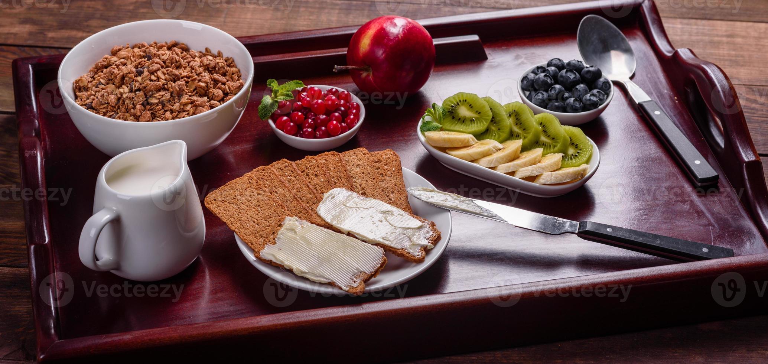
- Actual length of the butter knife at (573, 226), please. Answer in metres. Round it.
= 0.24
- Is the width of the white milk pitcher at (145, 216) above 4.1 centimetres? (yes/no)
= yes
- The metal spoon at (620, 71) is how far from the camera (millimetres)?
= 802
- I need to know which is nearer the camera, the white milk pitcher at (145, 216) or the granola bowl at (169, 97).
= white milk pitcher
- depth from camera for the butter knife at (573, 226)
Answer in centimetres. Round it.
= 64
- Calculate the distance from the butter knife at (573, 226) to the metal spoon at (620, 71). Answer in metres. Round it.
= 0.22
